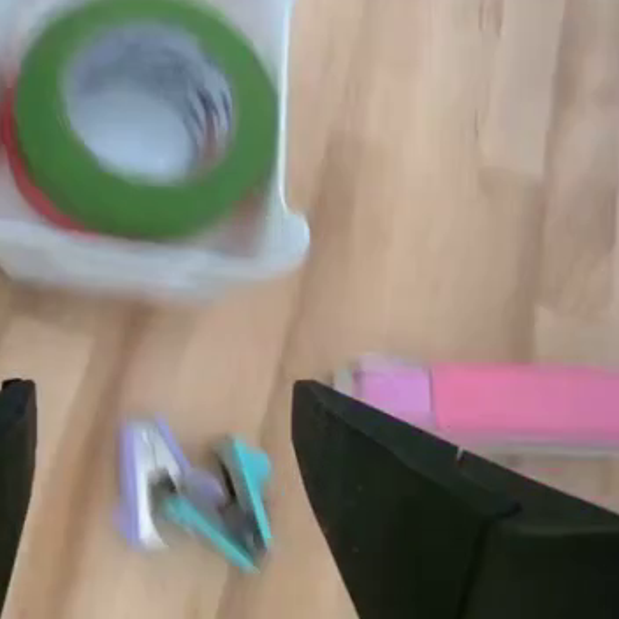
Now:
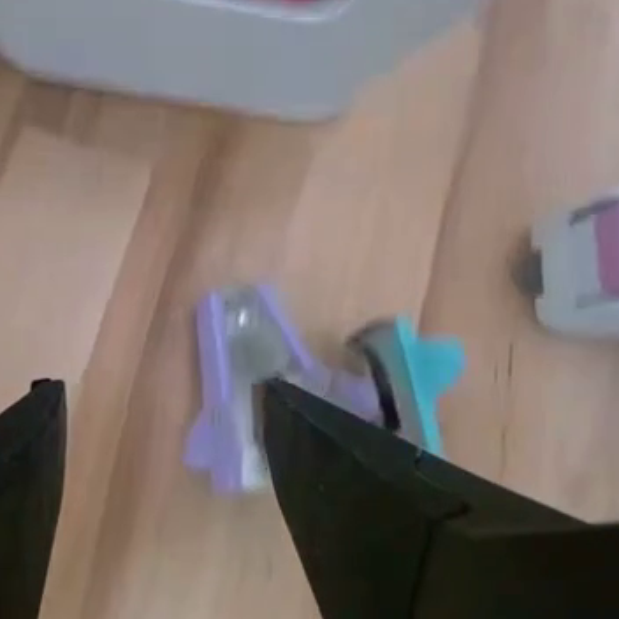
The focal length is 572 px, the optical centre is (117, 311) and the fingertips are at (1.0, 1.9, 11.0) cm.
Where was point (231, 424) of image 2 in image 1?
[136, 507]
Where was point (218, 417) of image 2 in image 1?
[129, 503]
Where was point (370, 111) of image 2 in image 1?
[231, 299]
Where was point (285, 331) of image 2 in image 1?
[172, 446]
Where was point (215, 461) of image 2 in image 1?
[127, 529]
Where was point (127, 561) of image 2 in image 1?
[75, 591]
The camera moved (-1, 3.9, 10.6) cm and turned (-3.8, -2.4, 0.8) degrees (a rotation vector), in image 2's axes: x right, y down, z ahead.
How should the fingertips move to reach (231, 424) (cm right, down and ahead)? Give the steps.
Same point in image 1: (136, 507)
Lens distortion: small
Corrected for the turn = (136, 507) rotated by (3.8, 2.4, -0.8) degrees = (162, 465)
Shift in x = 162 - 231 = -69 px
Pixels from centre = 162 - 117 = 45 px
Depth = (focal length * move right - pixels from centre * move ahead) / shift = (572 * (-1) - 45 * 10.6) / (-69) = (-572 - 477) / (-69) = -1049 / (-69) = 15.2 cm
Right of the camera = (x - centre x) * depth / focal length = (231 - 117) * 15.2 / 572 = 3.0 cm
Down from the camera = (y - centre y) * depth / focal length = (424 - 311) * 15.2 / 572 = 3.0 cm
Offset = (right, down, depth) - fingertips = (3.0, 3.0, 15.2) - (1.0, 1.9, 11.0) = (2.0, 1.1, 4.2) cm
Would closing now pinch that exact spot? no
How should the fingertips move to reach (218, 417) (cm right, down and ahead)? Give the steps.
Same point in image 1: (129, 503)
Lens distortion: small
Corrected for the turn = (129, 503) rotated by (3.8, 2.4, -0.8) degrees = (155, 462)
Shift in x = 155 - 218 = -63 px
Pixels from centre = 155 - 117 = 38 px
Depth = (focal length * move right - pixels from centre * move ahead) / shift = (572 * (-1) - 38 * 10.6) / (-63) = (-572 - 402.8) / (-63) = -974.8 / (-63) = 15.5 cm
Right of the camera = (x - centre x) * depth / focal length = (218 - 117) * 15.5 / 572 = 2.7 cm
Down from the camera = (y - centre y) * depth / focal length = (417 - 311) * 15.5 / 572 = 2.9 cm
Offset = (right, down, depth) - fingertips = (2.7, 2.9, 15.5) - (1.0, 1.9, 11.0) = (1.7, 1.0, 4.5) cm
Would closing now pinch that exact spot? no
